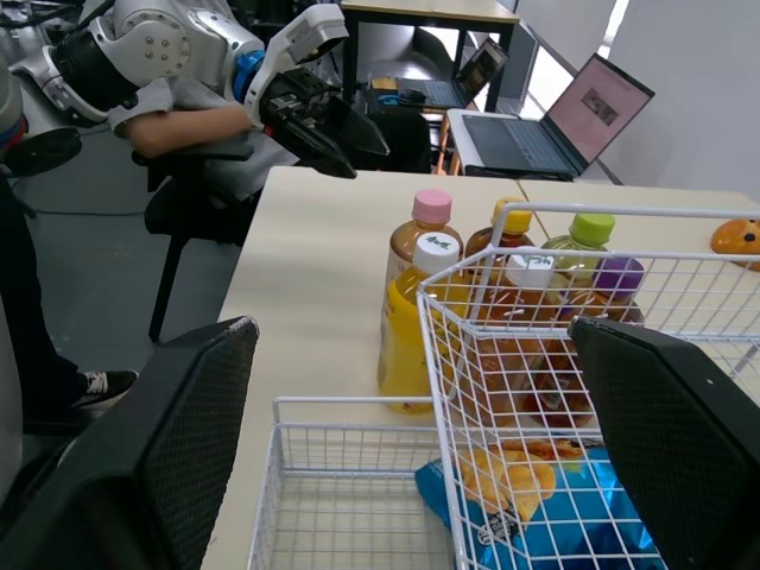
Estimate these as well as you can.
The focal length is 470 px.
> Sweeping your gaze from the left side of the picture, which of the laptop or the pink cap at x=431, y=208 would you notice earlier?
The pink cap.
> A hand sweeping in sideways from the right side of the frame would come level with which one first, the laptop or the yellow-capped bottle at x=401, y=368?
The laptop.
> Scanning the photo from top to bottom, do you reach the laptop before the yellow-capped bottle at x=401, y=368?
Yes.
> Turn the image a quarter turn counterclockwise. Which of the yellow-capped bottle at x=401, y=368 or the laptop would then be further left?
The laptop.
